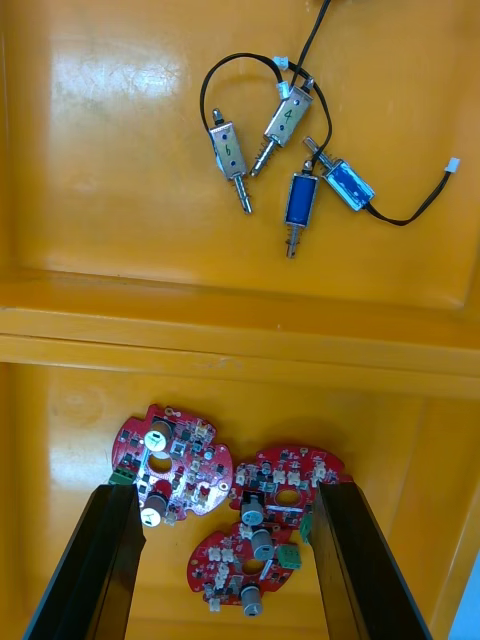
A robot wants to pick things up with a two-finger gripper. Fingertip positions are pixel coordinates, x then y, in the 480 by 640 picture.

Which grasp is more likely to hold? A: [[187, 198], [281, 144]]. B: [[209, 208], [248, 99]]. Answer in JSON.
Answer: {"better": "B", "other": "blocked"}

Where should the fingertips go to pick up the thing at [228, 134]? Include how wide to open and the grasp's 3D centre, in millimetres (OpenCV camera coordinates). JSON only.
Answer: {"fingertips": [[203, 182], [263, 161]], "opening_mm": 38, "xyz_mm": [2, -84, 237]}

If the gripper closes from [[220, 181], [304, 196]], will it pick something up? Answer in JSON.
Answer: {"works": false, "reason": "slips"}

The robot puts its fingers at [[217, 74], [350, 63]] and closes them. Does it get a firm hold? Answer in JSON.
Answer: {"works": true}

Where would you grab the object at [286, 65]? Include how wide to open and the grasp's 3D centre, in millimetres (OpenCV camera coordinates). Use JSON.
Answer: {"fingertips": [[251, 112], [322, 118]], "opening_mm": 42, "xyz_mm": [33, -114, 228]}

